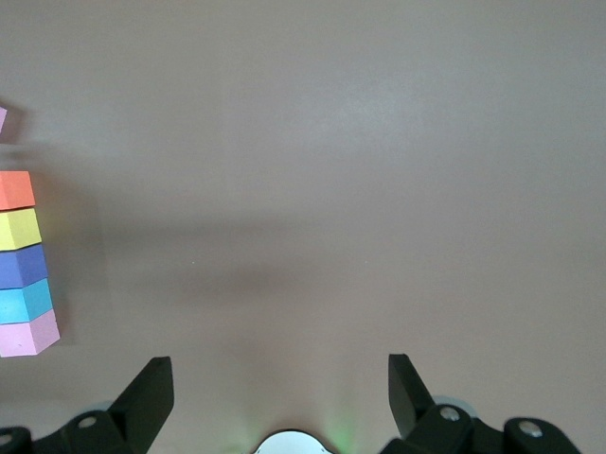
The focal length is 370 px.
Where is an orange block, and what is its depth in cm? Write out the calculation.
Position in the image: (15, 183)
Endpoints: (17, 171), (17, 207)
Apparent size = 207 − 171 = 36 px
Actual size ≈ 6.0 cm
Distance from the camera = focal length × actual size ÷ apparent size = 370 × 6.0 ÷ 36 = 61.7 cm
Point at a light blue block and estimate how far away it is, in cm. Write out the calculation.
Position in the image: (24, 305)
Endpoints: (20, 289), (28, 321)
Apparent size = √((28 − 20)² + (321 − 289)²) = 33 px
Actual size ≈ 5.7 cm
Distance from the camera = focal length × actual size ÷ apparent size = 370 × 5.7 ÷ 33 = 63.9 cm
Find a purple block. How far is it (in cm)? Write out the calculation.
Position in the image: (22, 265)
Endpoints: (17, 250), (25, 286)
Apparent size = √((25 − 17)² + (286 − 250)²) = 37 px
Actual size ≈ 6.2 cm
Distance from the camera = focal length × actual size ÷ apparent size = 370 × 6.2 ÷ 37 = 62.0 cm
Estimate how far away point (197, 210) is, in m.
0.635
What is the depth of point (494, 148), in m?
0.611
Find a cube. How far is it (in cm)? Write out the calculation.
Position in the image: (22, 340)
Endpoints: (23, 322), (33, 354)
Apparent size = √((33 − 23)² + (354 − 322)²) = 34 px
Actual size ≈ 5.8 cm
Distance from the camera = focal length × actual size ÷ apparent size = 370 × 5.8 ÷ 34 = 63.1 cm
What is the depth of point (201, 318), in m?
0.672
